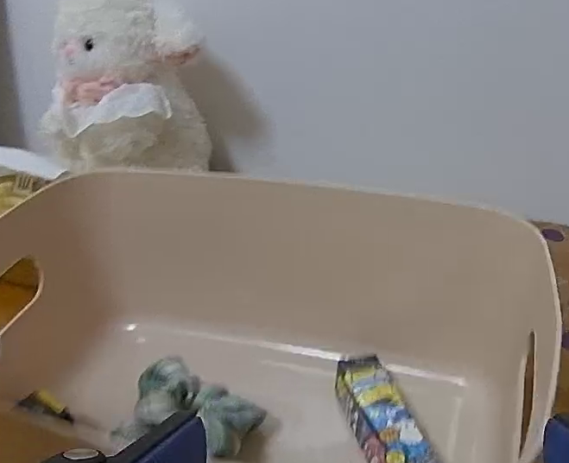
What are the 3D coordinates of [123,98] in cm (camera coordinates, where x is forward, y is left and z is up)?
(53.8, 14.0, 11.4)

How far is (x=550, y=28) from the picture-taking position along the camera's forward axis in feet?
1.629

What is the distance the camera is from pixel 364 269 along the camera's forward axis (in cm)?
37.8

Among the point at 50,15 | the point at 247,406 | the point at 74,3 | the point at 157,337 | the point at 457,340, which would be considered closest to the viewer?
the point at 247,406

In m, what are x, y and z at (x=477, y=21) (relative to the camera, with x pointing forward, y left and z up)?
(0.519, -0.160, 0.183)

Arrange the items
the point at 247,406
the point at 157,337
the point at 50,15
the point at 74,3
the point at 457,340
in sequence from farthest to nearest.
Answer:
1. the point at 50,15
2. the point at 74,3
3. the point at 157,337
4. the point at 457,340
5. the point at 247,406

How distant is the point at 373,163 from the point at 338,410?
0.302 metres

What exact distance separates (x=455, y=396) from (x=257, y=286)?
5.52 inches

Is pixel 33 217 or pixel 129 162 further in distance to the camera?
pixel 129 162

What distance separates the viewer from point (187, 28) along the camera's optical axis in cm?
52.8

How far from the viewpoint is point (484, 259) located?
0.344m

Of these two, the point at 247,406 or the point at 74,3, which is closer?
the point at 247,406

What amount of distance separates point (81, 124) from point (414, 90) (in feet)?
0.975

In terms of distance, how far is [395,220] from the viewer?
35.9 centimetres

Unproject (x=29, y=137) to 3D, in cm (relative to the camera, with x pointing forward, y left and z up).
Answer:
(76.1, 32.0, 11.8)

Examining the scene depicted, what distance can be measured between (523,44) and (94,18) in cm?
37.1

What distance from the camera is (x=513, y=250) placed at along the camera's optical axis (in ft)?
1.068

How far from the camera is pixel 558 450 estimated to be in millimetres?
119

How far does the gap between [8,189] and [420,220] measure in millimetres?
358

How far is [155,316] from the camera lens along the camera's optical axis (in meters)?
0.447

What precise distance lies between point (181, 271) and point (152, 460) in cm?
31.7

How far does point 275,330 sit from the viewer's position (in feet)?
1.378
